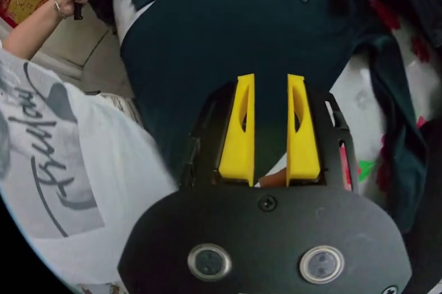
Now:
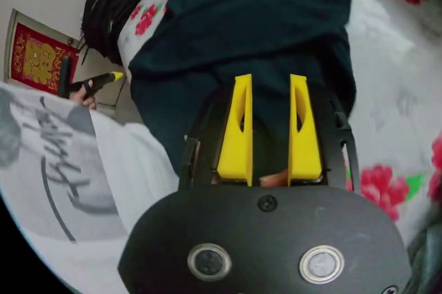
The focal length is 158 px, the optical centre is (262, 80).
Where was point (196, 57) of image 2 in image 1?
[199, 28]
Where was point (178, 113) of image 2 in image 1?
[170, 73]
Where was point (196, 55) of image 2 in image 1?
[200, 26]
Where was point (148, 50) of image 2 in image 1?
[148, 14]
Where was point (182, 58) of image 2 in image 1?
[185, 26]
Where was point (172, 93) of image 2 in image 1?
[167, 54]
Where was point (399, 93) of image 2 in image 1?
[357, 94]
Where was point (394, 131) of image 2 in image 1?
[349, 121]
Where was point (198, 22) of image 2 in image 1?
out of view
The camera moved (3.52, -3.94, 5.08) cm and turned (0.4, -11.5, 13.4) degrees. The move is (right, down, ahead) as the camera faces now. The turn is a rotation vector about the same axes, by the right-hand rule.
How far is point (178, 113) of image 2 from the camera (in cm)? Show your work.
In image 1: (170, 73)
Lens distortion: too large to triangulate
Depth by eye ≈ 27.8 cm
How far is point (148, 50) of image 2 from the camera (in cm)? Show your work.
In image 1: (148, 14)
Lens distortion: too large to triangulate
Depth by eye ≈ 35.0 cm
